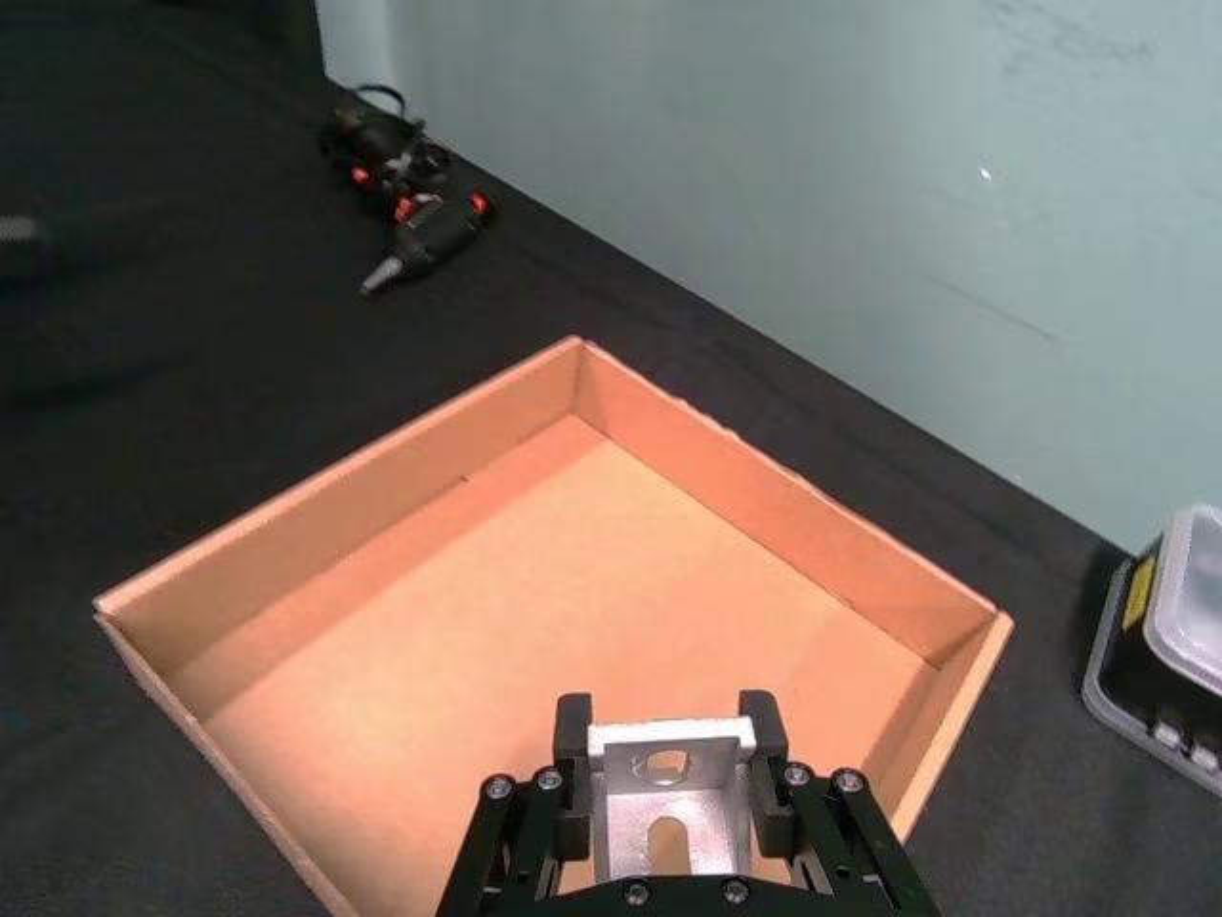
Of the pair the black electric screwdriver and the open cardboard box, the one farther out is the black electric screwdriver.
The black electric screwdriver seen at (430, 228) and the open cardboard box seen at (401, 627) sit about 237mm from each other.
